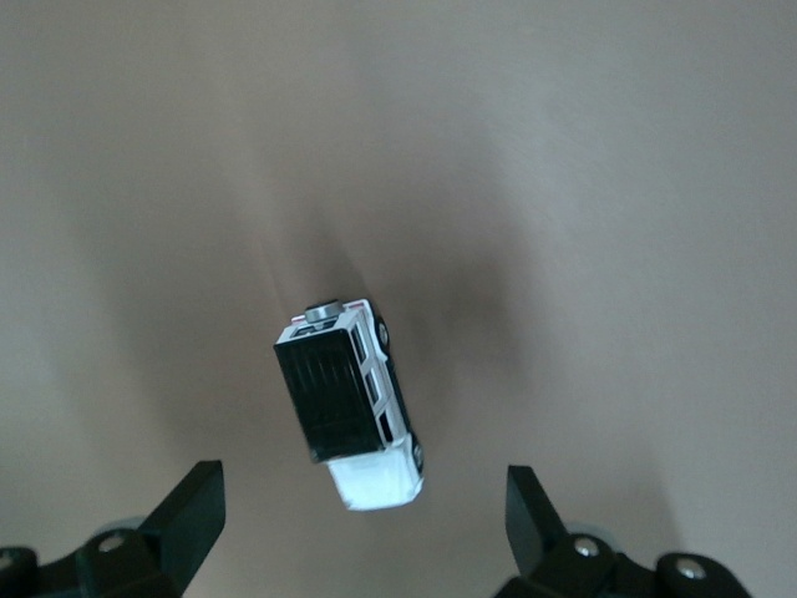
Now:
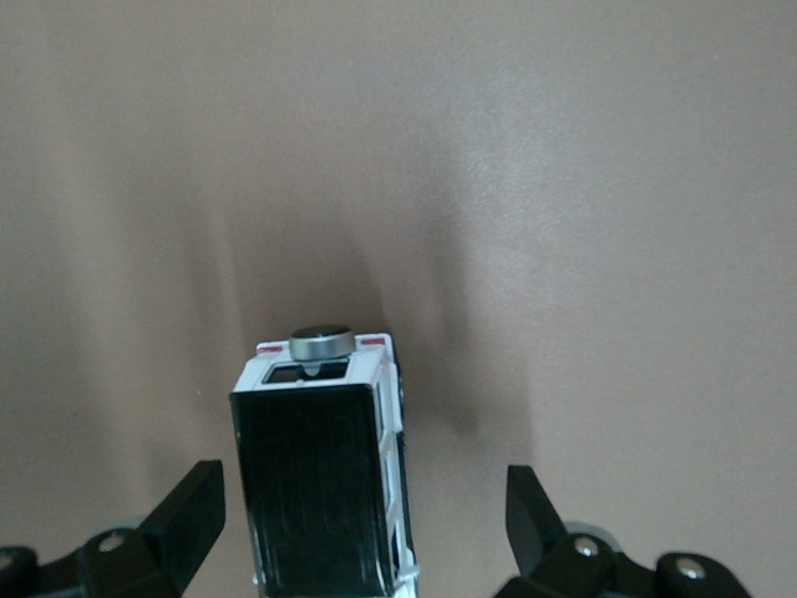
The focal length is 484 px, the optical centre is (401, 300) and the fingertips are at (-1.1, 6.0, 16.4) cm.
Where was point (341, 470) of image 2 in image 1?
[340, 378]
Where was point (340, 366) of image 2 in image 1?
[333, 322]
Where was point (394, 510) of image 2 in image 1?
[382, 402]
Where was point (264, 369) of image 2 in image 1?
[292, 330]
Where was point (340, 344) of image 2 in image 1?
[332, 309]
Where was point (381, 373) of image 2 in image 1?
[358, 322]
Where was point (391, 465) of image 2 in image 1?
[377, 376]
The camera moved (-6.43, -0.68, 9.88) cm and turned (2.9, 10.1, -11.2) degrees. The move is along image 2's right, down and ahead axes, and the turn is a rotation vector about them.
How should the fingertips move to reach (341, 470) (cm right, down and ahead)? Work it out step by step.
In image 1: (340, 378)
Lens distortion: small
Without the rotation = (340, 378) rotated by (-2.9, -10.1, 11.2) degrees = (232, 384)
Parallax in x = 232 - 341 = -109 px
Pixels from centre = 232 - 401 = -169 px
Depth = (focal length * move right - pixels from centre * move ahead) / parallax = (484 * (-6.43) - (-169) * 9.88) / (-109) = (-3112.12 - (-1669.72)) / (-109) = -1442.4 / (-109) = 13.2 cm
Right of the camera = (x - centre x) * depth / focal length = (341 - 401) * 13.2 / 484 = -1.6 cm
Down from the camera = (y - centre y) * depth / focal length = (470 - 300) * 13.2 / 484 = 4.6 cm
From the fingertips = (right, down, depth) - fingertips = (-1.6, 4.6, 13.2) - (-1.1, 6.0, 16.4) = (-0.5, -1.4, -3.2) cm
Between the fingers? maybe
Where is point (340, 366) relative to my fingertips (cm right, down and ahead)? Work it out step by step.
In image 1: (333, 322)
Lens distortion: small
Without the rotation = (333, 322) rotated by (-2.9, -10.1, 11.2) degrees = (237, 325)
Parallax in x = 237 - 340 = -103 px
Pixels from centre = 237 - 401 = -164 px
Depth = (focal length * move right - pixels from centre * move ahead) / parallax = (484 * (-6.43) - (-164) * 9.88) / (-103) = (-3112.12 - (-1620.32)) / (-103) = -1491.8 / (-103) = 14.5 cm
Right of the camera = (x - centre x) * depth / focal length = (340 - 401) * 14.5 / 484 = -1.8 cm
Down from the camera = (y - centre y) * depth / focal length = (366 - 300) * 14.5 / 484 = 2.0 cm
From the fingertips = (right, down, depth) - fingertips = (-1.8, 2.0, 14.5) - (-1.1, 6.0, 16.4) = (-0.7, -4.0, -1.9) cm
Between the fingers? no
